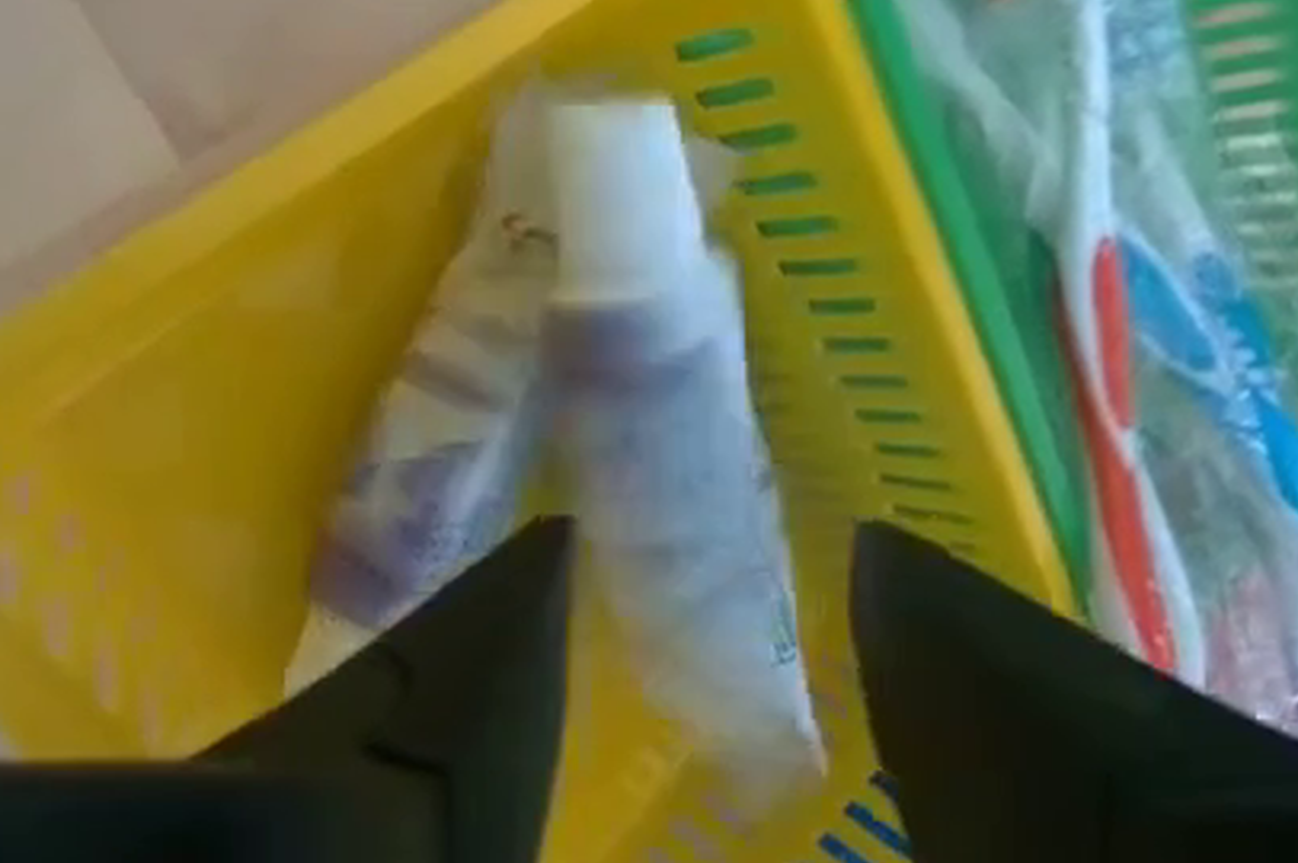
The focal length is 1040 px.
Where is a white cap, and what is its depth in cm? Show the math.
Pixel: (631, 225)
Opposite edges: (623, 99), (631, 300)
Span in the image = sqrt((631 - 623)^2 + (300 - 99)^2) = 201 px
Physical span ≈ 2.5 cm
Depth = focal length * physical span / span in the image = 1040 * 2.5 / 201 = 12.9 cm
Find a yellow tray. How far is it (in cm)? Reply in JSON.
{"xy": [71, 500], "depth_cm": 13.4}
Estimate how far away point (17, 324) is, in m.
0.086
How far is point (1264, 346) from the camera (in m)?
0.185
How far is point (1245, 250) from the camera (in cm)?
21.0
